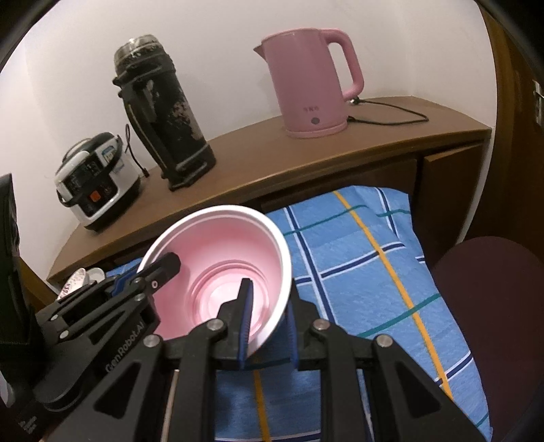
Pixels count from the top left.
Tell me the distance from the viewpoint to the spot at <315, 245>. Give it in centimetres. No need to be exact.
roughly 25 centimetres

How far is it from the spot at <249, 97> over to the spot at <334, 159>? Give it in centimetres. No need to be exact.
roughly 43 centimetres

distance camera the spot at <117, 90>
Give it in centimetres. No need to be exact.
roughly 43 centimetres

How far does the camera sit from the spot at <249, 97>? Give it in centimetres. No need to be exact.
roughly 55 centimetres

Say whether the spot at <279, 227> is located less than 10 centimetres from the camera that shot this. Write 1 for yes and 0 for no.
0

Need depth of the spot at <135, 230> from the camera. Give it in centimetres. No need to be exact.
roughly 33 centimetres

